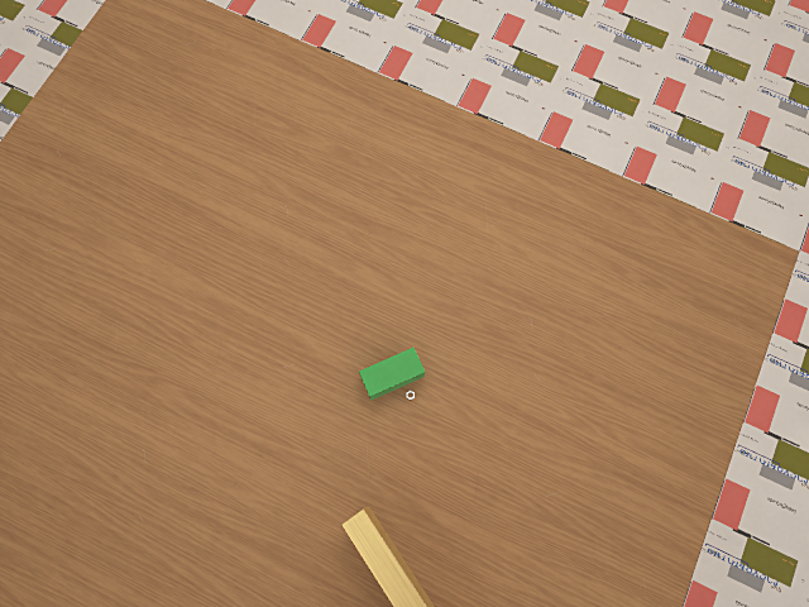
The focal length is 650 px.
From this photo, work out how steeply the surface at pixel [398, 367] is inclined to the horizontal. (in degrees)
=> 0 degrees
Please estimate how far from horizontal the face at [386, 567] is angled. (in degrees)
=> 0 degrees
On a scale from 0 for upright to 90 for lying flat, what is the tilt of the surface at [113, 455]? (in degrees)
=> 90 degrees
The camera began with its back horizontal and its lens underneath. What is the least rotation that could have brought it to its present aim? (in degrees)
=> 16 degrees
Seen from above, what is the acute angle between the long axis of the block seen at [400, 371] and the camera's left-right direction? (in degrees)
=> 24 degrees
